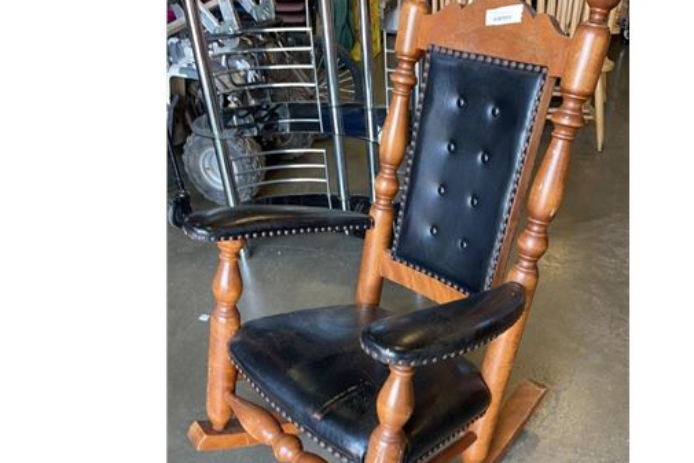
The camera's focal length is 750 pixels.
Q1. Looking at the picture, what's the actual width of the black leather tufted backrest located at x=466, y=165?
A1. 0.23 meters.

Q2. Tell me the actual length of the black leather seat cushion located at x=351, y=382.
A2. 0.50 meters.

